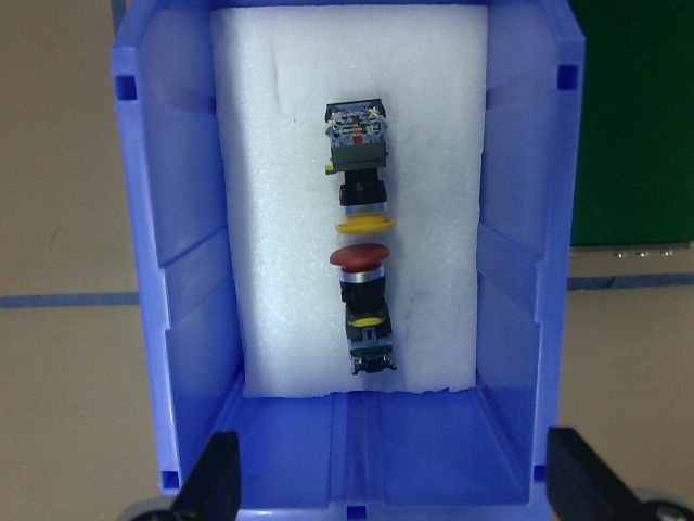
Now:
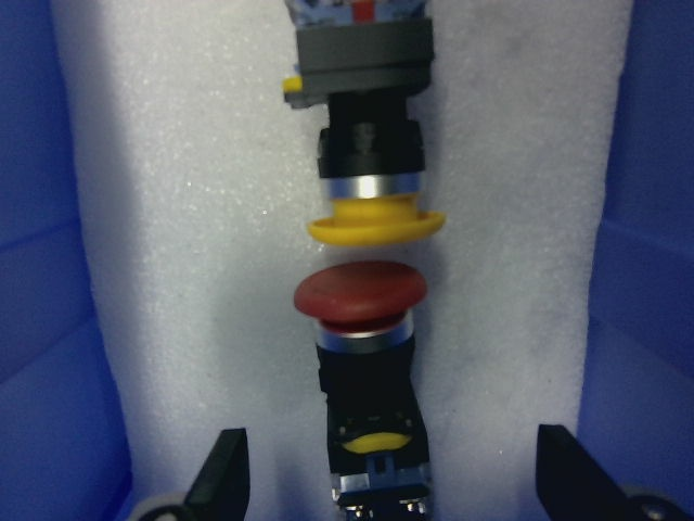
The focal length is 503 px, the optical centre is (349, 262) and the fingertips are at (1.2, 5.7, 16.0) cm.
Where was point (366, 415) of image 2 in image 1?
[363, 312]
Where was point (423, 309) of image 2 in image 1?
[392, 268]
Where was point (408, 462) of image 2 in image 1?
[382, 334]
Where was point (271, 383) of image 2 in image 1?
[318, 306]
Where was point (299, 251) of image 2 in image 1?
[331, 239]
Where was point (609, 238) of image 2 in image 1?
[482, 232]
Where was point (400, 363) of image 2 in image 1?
[378, 287]
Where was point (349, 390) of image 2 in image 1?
[355, 299]
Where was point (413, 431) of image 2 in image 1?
[384, 317]
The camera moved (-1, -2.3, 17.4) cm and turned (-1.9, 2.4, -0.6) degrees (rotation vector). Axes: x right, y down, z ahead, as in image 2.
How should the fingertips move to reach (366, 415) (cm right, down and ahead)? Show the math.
Match in image 1: (363, 312)
Lens distortion: small
Corrected for the turn = (363, 312) rotated by (1.9, -2.4, 0.6) degrees = (341, 295)
Parallax in y = 295 - 415 = -120 px
Pixels from centre = 295 - 262 = 33 px
Depth = (focal length * move down - pixels from centre * move ahead) / parallax = (503 * (-2.3) - 33 * 17.4) / (-120) = (-1156.9 - 574.2) / (-120) = -1731.1 / (-120) = 14.4 cm
Right of the camera = (x - centre x) * depth / focal length = (366 - 349) * 14.4 / 503 = 0.5 cm
Down from the camera = (y - centre y) * depth / focal length = (415 - 262) * 14.4 / 503 = 4.4 cm
From the fingertips = (right, down, depth) - fingertips = (0.5, 4.4, 14.4) - (1.2, 5.7, 16.0) = (-0.7, -1.3, -1.6) cm
Would closing now pinch that exact spot? maybe
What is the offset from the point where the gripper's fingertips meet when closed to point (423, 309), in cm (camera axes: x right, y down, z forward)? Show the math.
Match in image 1: (392, 268)
Lens distortion: small
Corrected for the turn = (392, 268) rotated by (1.9, -2.4, 0.6) degrees = (371, 252)
Parallax in y = 252 - 309 = -57 px
Pixels from centre = 252 - 262 = -10 px
Depth = (focal length * move down - pixels from centre * move ahead) / parallax = (503 * (-2.3) - (-10) * 17.4) / (-57) = (-1156.9 - (-174)) / (-57) = -982.9 / (-57) = 17.2 cm
Right of the camera = (x - centre x) * depth / focal length = (423 - 349) * 17.2 / 503 = 2.5 cm
Down from the camera = (y - centre y) * depth / focal length = (309 - 262) * 17.2 / 503 = 1.6 cm
From the fingertips = (right, down, depth) - fingertips = (2.5, 1.6, 17.2) - (1.2, 5.7, 16.0) = (1.3, -4.1, 1.2) cm
Would closing now pinch that exact spot? no
